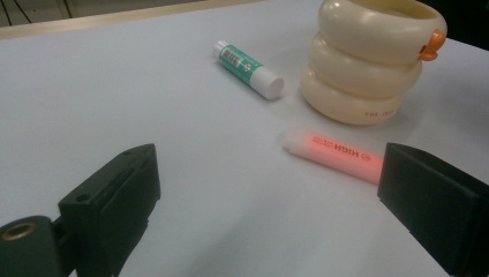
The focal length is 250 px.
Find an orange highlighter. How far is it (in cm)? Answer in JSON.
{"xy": [337, 156], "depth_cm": 19.3}
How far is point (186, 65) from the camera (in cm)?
28.9
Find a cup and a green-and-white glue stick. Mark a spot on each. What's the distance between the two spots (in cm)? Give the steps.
Cup: pixel (370, 64), depth ≈ 19.9 cm
Green-and-white glue stick: pixel (248, 69), depth ≈ 25.8 cm
Gap in the image plane ≈ 9.7 cm
Depth gap = 25.8 - 19.9 = 5.9 cm
Straight-line distance = sqrt(gap in the image plane^2 + depth gap^2) = sqrt(9.7^2 + 5.9^2) = 11.4 cm
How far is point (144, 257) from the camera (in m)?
0.14
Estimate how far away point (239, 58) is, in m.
0.27
